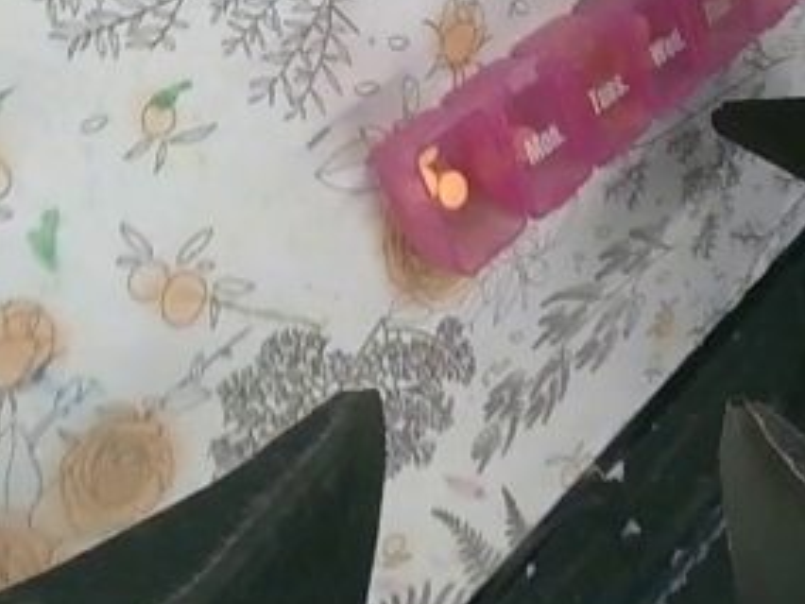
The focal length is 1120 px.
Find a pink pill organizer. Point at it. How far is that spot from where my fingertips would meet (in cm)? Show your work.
Where the fingertips would meet: at (551, 423), depth ≈ 14.9 cm
Pink pill organizer: at (511, 143), depth ≈ 29.3 cm
Ahead = object depth - fingertip depth = 29.3 - 14.9 = 14.4 cm
Right of the fingertips ≈ -1.2 cm
Down from the fingertips ≈ -5.6 cm
Straight-line distance = √(ahead² + right² + down²) = √(14.4² + (-1.2)² + (-5.6)²) = 15.5 cm
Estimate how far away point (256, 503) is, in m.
0.101
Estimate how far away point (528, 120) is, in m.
0.298
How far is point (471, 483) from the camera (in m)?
0.338
